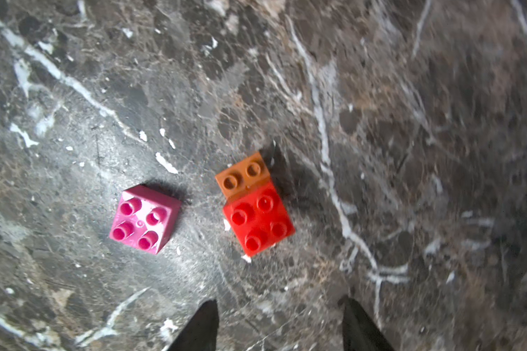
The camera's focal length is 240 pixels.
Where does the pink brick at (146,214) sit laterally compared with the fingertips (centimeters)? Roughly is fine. Left: 8 centimeters
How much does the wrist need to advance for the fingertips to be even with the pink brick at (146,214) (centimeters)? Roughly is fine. About 6 centimeters
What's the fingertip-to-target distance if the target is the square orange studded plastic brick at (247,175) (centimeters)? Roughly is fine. About 7 centimeters
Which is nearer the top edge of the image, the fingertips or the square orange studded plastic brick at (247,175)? The square orange studded plastic brick at (247,175)
